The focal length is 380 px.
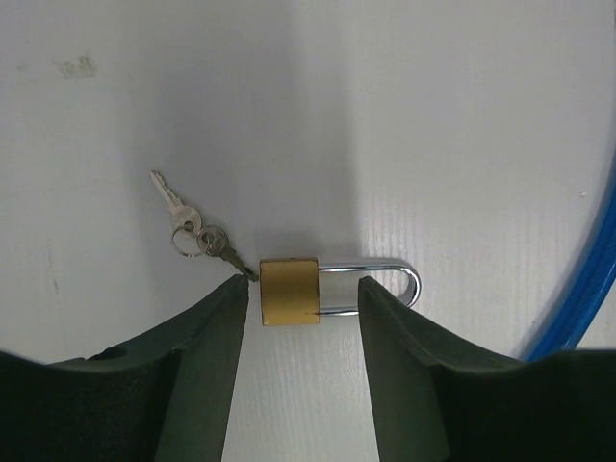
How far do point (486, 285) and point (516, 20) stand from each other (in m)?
0.117

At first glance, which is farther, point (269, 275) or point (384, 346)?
point (269, 275)

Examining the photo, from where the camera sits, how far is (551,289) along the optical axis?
0.175 metres

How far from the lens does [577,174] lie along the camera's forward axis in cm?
16.7

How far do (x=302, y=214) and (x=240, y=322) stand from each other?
0.060 meters

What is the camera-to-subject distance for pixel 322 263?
0.175 metres

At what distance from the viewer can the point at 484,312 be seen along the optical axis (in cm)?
17.7

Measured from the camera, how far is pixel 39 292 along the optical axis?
0.180 metres

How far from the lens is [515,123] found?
0.165 meters

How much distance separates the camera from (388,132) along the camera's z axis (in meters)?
0.166

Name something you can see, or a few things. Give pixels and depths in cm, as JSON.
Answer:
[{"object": "white table", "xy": [462, 144], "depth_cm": 16.6}, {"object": "key", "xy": [231, 258], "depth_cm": 17.4}, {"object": "brass padlock", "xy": [289, 291], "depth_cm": 16.5}]

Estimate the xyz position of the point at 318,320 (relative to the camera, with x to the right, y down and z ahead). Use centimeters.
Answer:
(0.3, 3.8, 16.9)

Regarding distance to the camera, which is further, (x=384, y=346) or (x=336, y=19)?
(x=336, y=19)

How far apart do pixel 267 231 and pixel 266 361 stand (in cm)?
6.4

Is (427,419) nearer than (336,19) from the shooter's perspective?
Yes

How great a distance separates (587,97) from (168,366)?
0.639ft

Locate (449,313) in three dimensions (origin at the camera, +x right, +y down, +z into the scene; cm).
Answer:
(6.6, 3.7, 17.7)

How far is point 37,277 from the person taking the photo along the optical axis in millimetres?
179
